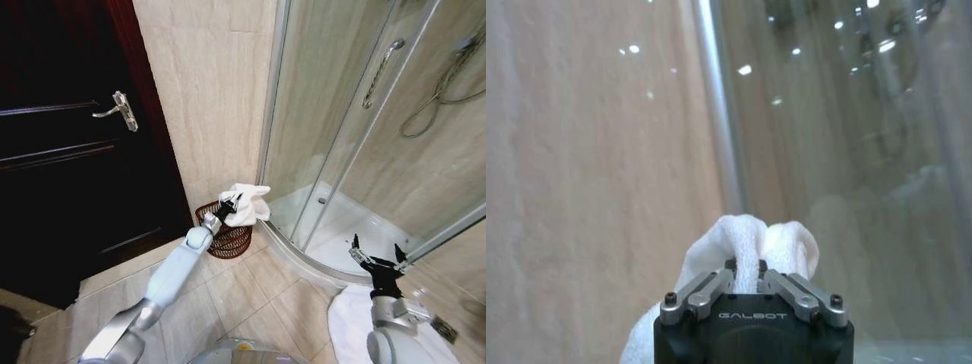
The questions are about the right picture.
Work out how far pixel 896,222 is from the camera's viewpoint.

41 cm.

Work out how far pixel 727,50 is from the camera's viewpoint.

56 cm.

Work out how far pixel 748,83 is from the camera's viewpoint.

54 cm.

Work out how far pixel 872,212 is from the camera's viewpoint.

43 cm.

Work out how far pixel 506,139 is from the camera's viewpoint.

22 cm.

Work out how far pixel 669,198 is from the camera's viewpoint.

38 cm.

